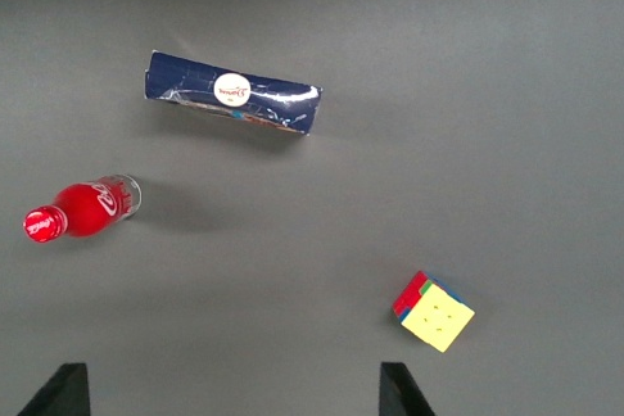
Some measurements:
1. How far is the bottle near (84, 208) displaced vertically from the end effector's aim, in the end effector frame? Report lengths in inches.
0.3 inches up
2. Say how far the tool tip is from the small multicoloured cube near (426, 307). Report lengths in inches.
about 16.4 inches
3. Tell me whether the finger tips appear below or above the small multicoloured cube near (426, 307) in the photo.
below
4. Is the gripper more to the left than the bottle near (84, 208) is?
no
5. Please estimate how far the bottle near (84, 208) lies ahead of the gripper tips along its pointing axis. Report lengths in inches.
about 11.8 inches
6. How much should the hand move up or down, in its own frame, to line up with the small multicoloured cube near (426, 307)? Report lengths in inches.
4.1 inches down
